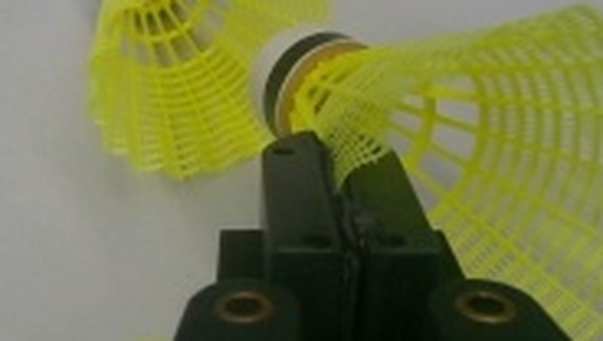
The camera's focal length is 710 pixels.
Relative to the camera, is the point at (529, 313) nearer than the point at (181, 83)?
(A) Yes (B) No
(A) Yes
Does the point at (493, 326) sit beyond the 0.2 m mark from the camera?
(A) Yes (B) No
(B) No
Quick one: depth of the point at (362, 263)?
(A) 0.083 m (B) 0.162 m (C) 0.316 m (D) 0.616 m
(A) 0.083 m
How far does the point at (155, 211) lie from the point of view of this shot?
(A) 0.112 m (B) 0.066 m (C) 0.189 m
(C) 0.189 m
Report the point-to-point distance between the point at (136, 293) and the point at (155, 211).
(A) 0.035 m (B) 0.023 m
(B) 0.023 m
